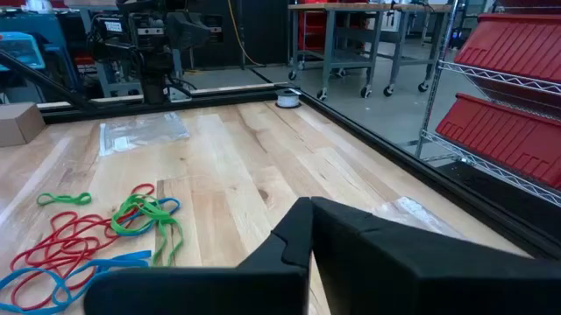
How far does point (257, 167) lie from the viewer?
44.6 centimetres

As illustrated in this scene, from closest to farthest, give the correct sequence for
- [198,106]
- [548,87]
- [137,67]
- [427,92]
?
[137,67] → [198,106] → [548,87] → [427,92]

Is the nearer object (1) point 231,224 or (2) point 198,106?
(1) point 231,224

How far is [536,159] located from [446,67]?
519 mm

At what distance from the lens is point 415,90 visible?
143.08 inches

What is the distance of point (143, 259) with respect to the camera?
0.276 meters

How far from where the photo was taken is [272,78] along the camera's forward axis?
3808 mm

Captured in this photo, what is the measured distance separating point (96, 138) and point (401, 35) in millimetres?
3334

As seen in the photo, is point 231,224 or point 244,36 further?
point 244,36

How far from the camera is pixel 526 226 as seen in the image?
306mm

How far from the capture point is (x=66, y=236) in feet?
1.014

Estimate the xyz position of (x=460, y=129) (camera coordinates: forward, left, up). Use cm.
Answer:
(129.0, -81.4, 13.4)

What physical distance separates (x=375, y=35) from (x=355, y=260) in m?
3.541

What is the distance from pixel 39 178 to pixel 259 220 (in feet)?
1.140

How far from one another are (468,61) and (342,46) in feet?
9.827

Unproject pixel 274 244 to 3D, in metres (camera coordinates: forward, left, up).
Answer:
(0.067, 0.002, -0.020)

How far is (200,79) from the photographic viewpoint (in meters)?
3.724

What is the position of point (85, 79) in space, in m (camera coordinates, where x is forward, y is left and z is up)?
(2.103, 1.472, 0.598)

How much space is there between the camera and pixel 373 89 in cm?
360.0

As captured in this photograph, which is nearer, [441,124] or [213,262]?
[213,262]

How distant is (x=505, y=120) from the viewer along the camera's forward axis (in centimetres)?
113.7

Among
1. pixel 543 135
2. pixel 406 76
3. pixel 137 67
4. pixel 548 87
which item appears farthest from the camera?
pixel 406 76

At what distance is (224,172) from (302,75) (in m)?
3.851
